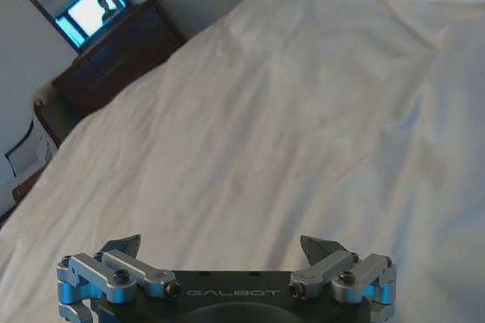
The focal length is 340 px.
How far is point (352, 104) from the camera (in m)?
0.379
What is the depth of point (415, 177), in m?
0.259
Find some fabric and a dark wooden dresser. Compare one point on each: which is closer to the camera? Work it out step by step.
Fabric: pixel (319, 114), depth ≈ 41.4 cm
Dark wooden dresser: pixel (143, 39), depth ≈ 279.7 cm
Depths: 41.4 < 279.7
Closer: fabric
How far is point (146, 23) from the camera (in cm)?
274.3
